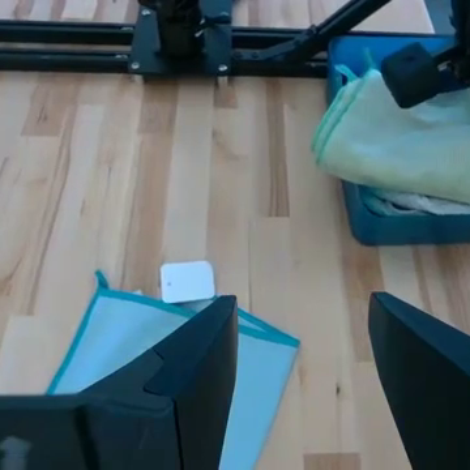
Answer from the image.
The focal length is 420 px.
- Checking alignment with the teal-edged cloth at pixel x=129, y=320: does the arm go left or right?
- Left.
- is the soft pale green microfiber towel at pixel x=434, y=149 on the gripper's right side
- yep
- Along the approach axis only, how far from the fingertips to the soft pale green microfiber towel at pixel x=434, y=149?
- Approx. 0.291 m.
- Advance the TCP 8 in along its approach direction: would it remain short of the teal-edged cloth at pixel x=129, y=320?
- yep
